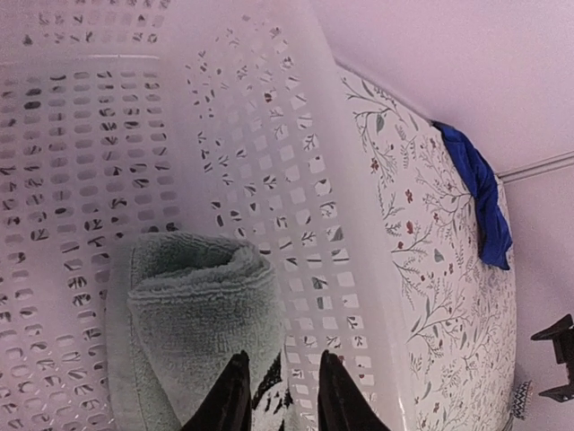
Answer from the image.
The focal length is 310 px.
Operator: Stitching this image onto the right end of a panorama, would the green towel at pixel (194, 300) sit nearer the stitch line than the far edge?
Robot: Yes
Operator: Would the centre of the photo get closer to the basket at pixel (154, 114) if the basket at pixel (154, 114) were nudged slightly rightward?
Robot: Yes
